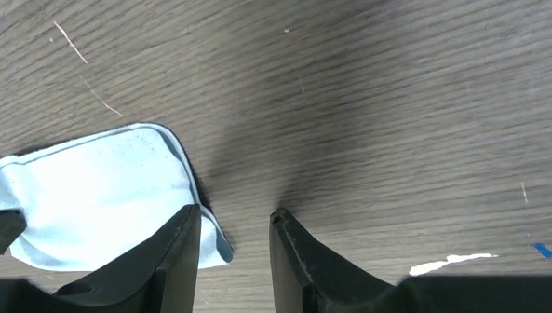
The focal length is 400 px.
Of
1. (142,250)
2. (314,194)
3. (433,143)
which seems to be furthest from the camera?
(314,194)

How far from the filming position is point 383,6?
10.2 cm

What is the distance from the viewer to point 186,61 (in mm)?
124

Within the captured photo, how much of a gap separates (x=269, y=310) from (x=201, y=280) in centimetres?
3.4

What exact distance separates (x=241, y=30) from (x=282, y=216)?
0.06 m

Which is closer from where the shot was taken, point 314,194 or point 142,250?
point 142,250

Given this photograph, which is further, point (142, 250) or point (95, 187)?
point (95, 187)

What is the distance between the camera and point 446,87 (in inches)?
4.31

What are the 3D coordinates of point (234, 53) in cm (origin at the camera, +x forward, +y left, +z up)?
(11.9, 1.3, 3.0)

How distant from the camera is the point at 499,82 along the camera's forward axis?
10.6 centimetres

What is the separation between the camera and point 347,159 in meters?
0.13

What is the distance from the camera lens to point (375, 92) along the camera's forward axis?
115mm

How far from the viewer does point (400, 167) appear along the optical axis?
0.413 feet

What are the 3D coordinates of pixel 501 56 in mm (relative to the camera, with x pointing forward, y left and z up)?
(102, -54, 24)

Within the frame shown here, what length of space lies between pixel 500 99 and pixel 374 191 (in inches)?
1.74

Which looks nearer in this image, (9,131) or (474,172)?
(474,172)

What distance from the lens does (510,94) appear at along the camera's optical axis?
0.11 metres

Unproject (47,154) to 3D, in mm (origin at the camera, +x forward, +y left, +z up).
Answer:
(162, 96, 1)

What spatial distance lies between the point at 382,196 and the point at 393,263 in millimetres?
31

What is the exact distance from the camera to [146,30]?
0.12 meters

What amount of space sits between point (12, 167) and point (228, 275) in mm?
109

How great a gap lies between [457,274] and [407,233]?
0.95 inches

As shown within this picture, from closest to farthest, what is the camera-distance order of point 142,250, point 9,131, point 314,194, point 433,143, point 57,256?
point 142,250
point 433,143
point 314,194
point 9,131
point 57,256
